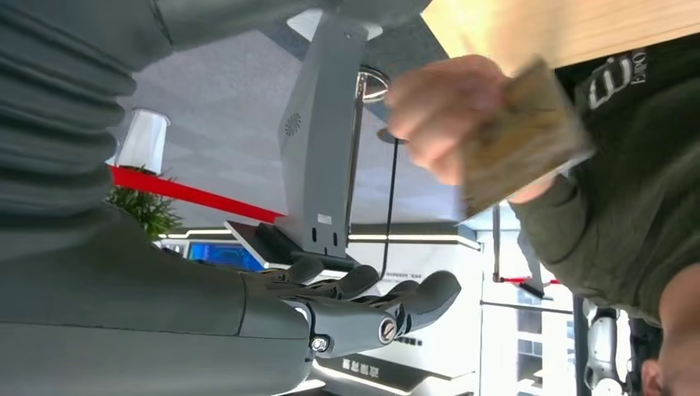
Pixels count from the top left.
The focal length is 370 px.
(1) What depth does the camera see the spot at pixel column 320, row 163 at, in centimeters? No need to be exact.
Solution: The spot at pixel column 320, row 163 sits about 127cm away.
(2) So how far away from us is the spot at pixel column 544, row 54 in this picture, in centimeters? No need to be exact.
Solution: Approximately 48cm.
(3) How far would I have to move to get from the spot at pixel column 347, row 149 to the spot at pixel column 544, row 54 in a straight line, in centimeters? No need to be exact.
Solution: ~93cm
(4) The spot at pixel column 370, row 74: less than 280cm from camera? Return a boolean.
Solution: True
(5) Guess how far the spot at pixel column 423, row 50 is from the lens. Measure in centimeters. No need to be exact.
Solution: 155cm.
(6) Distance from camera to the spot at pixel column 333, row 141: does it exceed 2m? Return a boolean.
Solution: False
